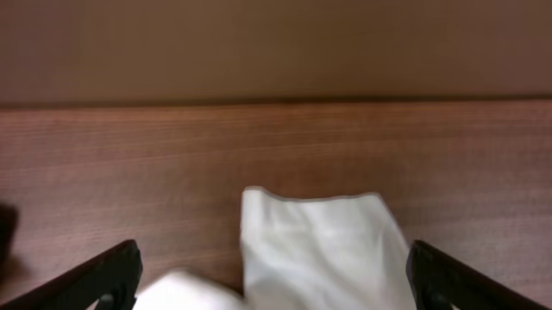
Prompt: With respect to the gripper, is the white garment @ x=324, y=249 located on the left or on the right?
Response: right

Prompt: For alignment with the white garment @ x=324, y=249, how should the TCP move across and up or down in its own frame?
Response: right: 3.2 centimetres / down: 6.4 centimetres

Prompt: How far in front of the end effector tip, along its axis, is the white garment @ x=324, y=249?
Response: 6.7 centimetres

